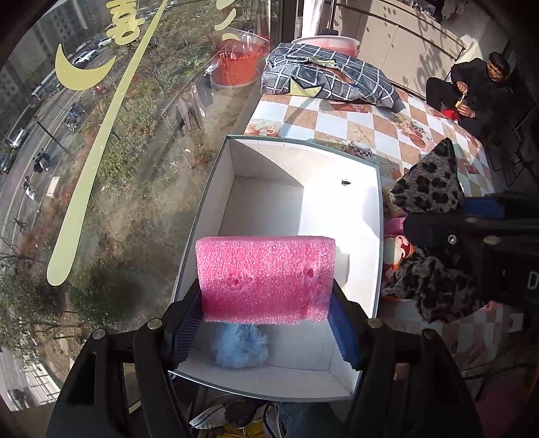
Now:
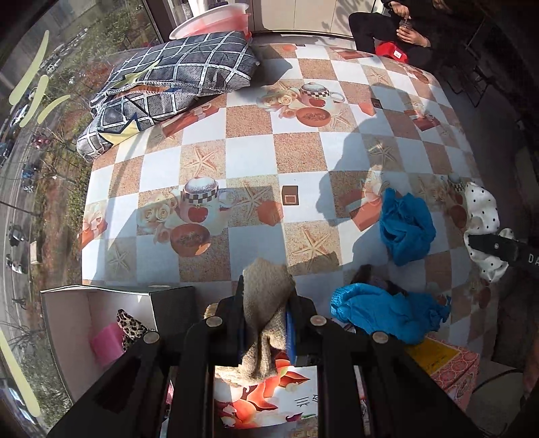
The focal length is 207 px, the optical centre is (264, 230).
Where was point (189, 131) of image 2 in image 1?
[351, 114]
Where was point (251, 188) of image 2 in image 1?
[389, 160]
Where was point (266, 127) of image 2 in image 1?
[394, 135]
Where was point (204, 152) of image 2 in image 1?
[362, 130]
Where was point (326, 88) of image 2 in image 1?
[423, 128]
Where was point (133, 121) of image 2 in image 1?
[319, 87]
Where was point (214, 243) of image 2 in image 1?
hidden
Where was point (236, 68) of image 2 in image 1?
[390, 94]
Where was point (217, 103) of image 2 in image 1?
[366, 108]
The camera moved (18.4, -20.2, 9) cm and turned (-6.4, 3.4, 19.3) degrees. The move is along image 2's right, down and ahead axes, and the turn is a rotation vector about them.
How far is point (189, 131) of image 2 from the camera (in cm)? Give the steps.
Same point in image 1: (351, 114)
Lens distortion: too large to triangulate
Estimated depth ≈ 27.3 cm
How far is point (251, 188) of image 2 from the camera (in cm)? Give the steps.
Same point in image 1: (389, 160)
Lens distortion: too large to triangulate
Estimated depth ≈ 25.3 cm
